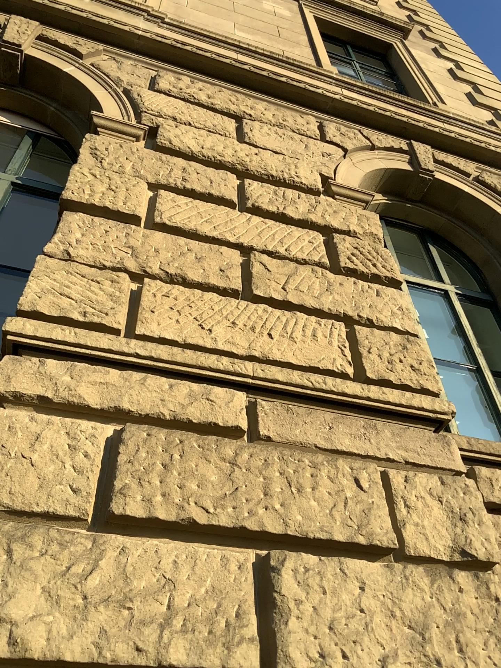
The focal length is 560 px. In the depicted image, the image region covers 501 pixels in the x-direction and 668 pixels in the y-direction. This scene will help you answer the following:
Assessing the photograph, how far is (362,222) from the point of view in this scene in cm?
445

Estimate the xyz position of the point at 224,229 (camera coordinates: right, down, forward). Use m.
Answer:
(-0.17, -0.67, 3.82)

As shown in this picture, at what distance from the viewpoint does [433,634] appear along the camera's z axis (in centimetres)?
220

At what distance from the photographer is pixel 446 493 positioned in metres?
2.78

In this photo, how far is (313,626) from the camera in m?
2.06

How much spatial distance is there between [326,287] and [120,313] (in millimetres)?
1424

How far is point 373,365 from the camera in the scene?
3.27 m

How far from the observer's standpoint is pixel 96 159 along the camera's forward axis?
3.96 metres

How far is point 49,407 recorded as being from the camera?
97.1 inches

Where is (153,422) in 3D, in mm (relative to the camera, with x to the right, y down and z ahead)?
(-430, 429, 2502)

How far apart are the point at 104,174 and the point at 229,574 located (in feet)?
9.06

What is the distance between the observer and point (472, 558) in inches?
100

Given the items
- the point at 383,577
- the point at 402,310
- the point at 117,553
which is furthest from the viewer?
the point at 402,310

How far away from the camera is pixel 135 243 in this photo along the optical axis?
3.41 m

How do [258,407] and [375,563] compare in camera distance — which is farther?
[258,407]

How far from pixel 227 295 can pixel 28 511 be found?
1663 mm

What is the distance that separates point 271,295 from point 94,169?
1540mm

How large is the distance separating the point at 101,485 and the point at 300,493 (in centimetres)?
86

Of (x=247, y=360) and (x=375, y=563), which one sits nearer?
(x=375, y=563)

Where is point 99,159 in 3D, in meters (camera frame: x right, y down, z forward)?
(-1.07, -1.20, 3.97)

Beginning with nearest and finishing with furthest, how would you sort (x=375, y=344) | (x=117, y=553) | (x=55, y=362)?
(x=117, y=553) → (x=55, y=362) → (x=375, y=344)

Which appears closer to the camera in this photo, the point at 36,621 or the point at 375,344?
the point at 36,621

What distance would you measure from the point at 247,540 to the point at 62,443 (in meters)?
0.87
